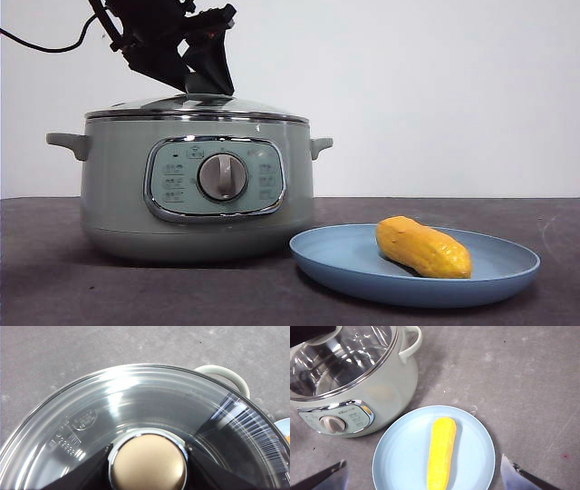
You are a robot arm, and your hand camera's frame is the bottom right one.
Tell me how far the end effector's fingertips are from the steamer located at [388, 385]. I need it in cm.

Around 25.0 cm, I'd say.

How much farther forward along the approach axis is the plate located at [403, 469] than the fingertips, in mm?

Approximately 207 mm.

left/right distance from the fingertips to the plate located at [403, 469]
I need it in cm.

Something like 3.9 cm left.

